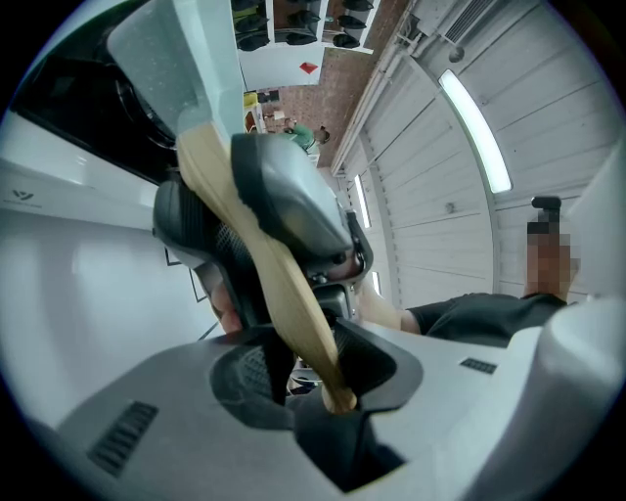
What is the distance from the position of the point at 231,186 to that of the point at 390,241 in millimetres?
2870

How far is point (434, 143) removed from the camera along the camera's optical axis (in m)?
1.198

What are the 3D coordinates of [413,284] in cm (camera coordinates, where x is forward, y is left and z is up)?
(214.9, -167.3, -56.3)

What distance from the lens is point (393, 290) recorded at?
2563 millimetres

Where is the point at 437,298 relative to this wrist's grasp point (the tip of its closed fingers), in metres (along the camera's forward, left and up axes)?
(1.538, -1.741, -0.626)

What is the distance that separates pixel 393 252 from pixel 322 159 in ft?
9.757

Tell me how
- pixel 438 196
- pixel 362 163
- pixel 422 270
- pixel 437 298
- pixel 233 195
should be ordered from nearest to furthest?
pixel 233 195 → pixel 438 196 → pixel 437 298 → pixel 422 270 → pixel 362 163

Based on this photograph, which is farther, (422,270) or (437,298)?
(422,270)

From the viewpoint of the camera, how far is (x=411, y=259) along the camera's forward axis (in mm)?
2119

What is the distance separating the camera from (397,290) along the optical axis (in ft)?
8.385

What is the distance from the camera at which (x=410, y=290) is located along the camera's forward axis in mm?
2231

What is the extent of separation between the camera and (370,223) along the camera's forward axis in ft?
9.108

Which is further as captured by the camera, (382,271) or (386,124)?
(382,271)

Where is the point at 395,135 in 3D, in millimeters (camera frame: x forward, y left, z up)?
(1747, -1271, 1763)

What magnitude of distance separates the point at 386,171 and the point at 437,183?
1072mm

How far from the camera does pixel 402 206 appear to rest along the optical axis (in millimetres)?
2102

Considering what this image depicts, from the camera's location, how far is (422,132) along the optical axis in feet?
4.261

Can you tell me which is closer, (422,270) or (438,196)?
(438,196)

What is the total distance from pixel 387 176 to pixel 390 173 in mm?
96

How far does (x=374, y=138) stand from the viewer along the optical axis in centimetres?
226.6

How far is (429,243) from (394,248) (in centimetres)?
82.3

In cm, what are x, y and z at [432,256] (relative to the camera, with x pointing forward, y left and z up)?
(168.1, -163.0, -8.7)

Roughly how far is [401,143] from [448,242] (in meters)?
1.547

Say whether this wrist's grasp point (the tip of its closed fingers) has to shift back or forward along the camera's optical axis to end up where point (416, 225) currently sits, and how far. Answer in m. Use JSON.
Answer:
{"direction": "forward", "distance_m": 1.783}

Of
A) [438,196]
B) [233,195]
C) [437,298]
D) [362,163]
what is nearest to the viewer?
[233,195]

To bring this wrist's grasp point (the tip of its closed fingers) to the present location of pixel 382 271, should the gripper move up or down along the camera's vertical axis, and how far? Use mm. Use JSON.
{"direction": "down", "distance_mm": 377}

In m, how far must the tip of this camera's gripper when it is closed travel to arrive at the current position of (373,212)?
3.158
